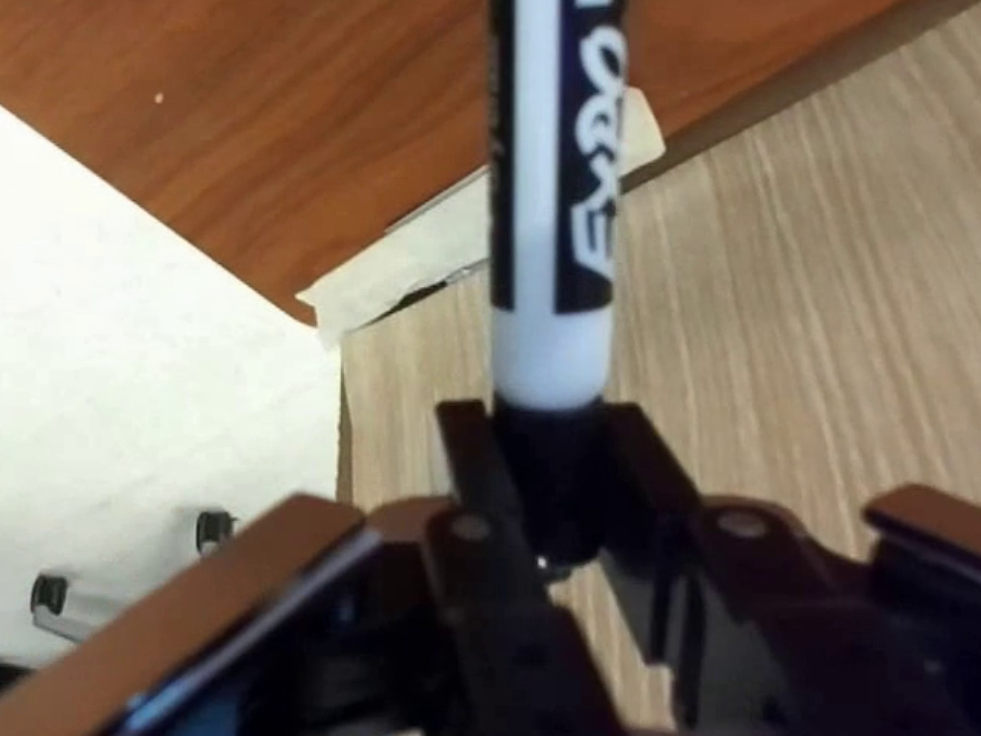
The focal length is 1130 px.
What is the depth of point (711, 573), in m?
0.118
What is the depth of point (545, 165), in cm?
14.6
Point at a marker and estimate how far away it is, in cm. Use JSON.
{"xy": [558, 105], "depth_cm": 14.2}
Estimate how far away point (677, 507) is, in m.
0.134
